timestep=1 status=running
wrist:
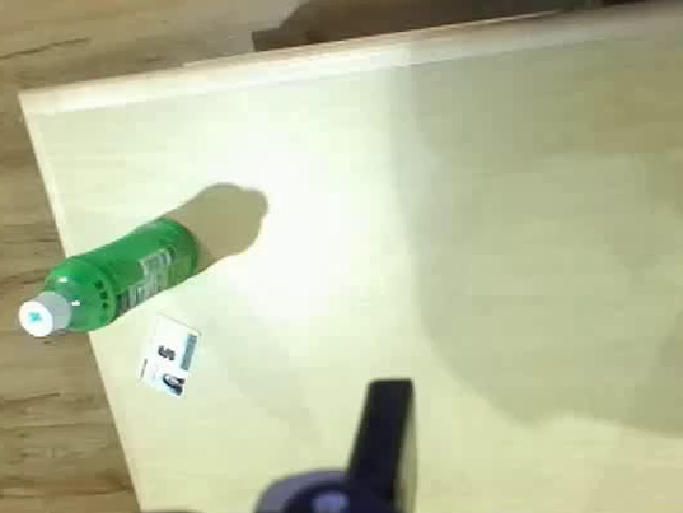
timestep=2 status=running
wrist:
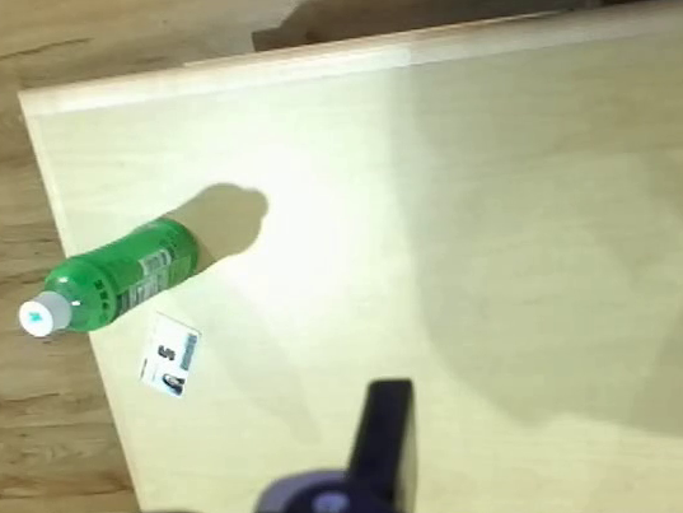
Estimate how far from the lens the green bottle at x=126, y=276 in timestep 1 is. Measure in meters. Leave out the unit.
0.876
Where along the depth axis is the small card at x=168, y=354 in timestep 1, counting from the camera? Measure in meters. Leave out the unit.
1.042
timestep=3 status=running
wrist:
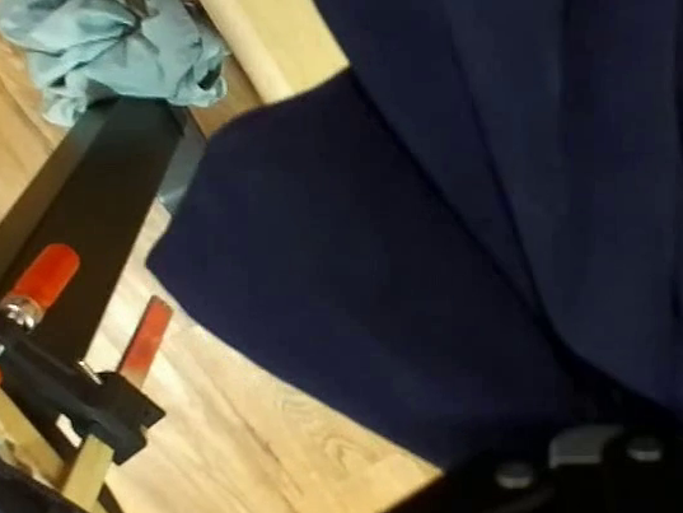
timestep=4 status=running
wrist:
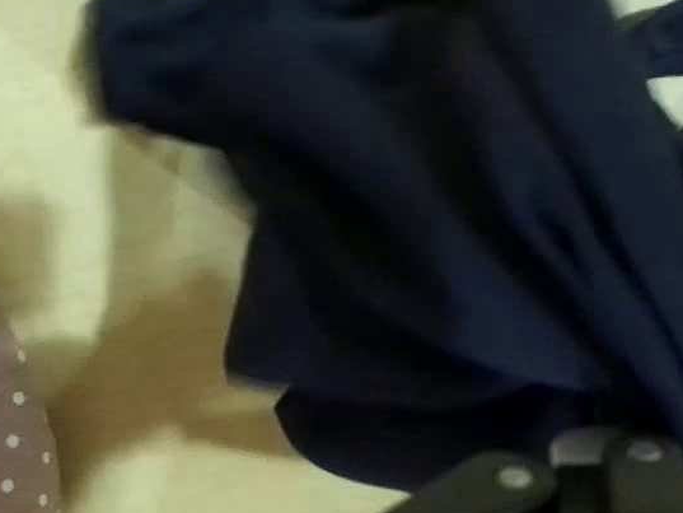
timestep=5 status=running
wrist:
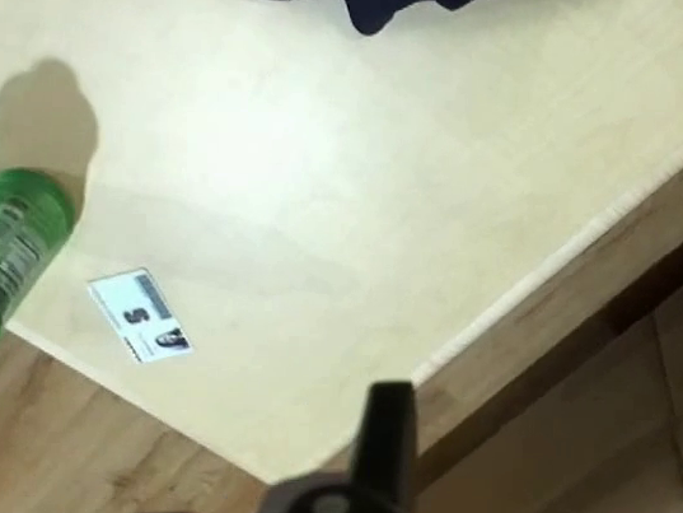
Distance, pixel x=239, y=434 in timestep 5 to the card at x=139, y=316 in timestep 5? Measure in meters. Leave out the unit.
0.150
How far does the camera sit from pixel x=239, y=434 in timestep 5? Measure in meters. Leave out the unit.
0.879
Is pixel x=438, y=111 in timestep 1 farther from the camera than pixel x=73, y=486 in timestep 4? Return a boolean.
True
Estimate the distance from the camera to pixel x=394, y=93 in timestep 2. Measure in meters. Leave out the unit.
0.861
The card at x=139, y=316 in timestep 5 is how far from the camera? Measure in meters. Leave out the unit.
0.815
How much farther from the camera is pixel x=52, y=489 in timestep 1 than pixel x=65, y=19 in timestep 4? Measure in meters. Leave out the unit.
1.480
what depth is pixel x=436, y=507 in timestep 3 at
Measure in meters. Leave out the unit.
0.111
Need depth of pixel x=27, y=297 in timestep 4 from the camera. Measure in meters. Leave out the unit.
0.392
